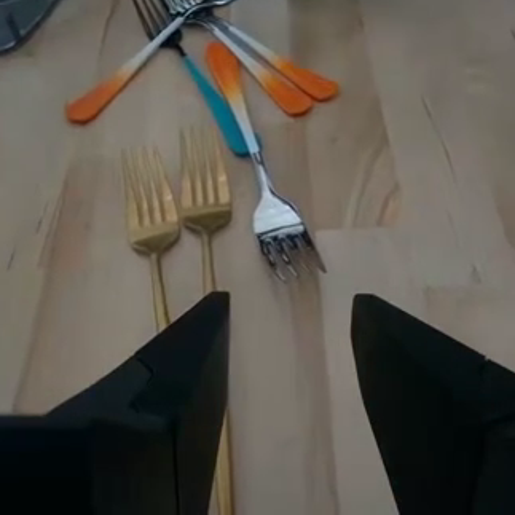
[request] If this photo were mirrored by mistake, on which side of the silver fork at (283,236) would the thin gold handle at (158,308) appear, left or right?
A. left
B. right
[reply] B
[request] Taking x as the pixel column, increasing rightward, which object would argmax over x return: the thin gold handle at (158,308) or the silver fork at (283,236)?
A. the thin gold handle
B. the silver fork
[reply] B
